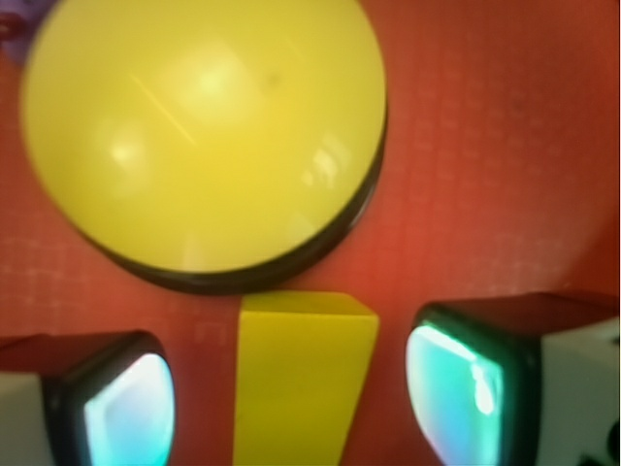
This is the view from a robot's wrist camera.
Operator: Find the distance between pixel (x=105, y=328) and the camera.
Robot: 8.9 cm
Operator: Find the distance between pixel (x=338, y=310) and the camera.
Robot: 7.4 cm
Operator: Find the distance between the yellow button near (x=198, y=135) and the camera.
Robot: 5.9 cm
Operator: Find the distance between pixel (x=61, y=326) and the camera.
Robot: 8.8 cm
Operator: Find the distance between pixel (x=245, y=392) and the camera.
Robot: 7.5 cm
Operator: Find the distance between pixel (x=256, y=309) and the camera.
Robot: 7.2 cm
